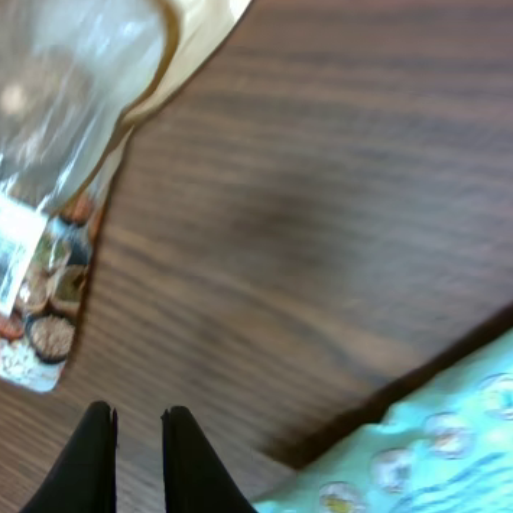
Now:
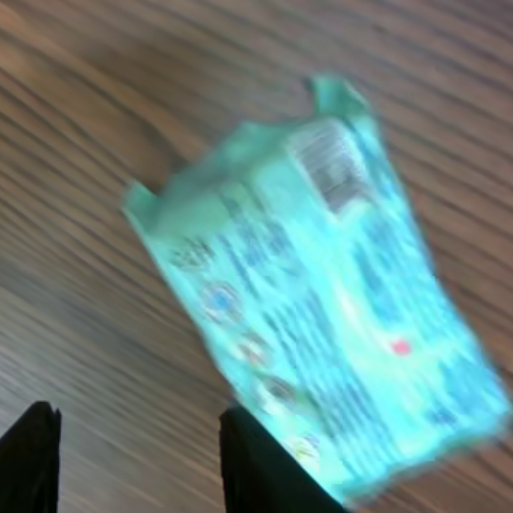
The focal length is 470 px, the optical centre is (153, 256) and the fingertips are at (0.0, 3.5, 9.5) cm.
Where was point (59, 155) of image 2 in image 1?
[224, 361]
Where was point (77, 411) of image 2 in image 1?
out of view
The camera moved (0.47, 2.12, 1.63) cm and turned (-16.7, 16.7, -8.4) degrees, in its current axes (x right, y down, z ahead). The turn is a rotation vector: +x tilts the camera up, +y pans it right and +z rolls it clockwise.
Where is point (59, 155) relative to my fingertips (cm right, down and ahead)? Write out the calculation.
Match in image 1: (224, 361)
Lens distortion: small
Without the rotation = (224, 361) rotated by (16.7, -16.7, 8.4) degrees = (80, 221)
Parallax in y = 221 - 155 = 66 px
Pixels from centre = 221 - 256 = -35 px
Depth = (focal length × move down - pixels from centre × move ahead) / parallax = (470 × 2.12 - (-35) × 1.63) / 66 = (996.4 - (-57.05)) / 66 = 1053.45 / 66 = 16.0 cm
Right of the camera = (x - centre x) × depth / focal length = (59 - 153) × 16.0 / 470 = -3.2 cm
Down from the camera = (y - centre y) × depth / focal length = (155 - 256) × 16.0 / 470 = -3.4 cm
Offset = (right, down, depth) - fingertips = (-3.2, -3.4, 16.0) - (0.0, 3.5, 9.5) = (-3.2, -6.9, 6.5) cm
Between the fingers? no
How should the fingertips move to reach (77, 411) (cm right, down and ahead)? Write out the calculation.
Match in image 1: out of view, so can't triangulate
Estimated depth ≈ 17.9 cm
Right of the camera = (x - centre x) × depth / focal length = (77 - 153) × 17.9 / 470 = -2.9 cm
Down from the camera = (y - centre y) × depth / focal length = (411 - 256) × 17.9 / 470 = 5.9 cm
Offset = (right, down, depth) - fingertips = (-2.9, 5.9, 17.9) - (0.0, 3.5, 9.5) = (-2.9, 2.4, 8.4) cm
Between the fingers? no
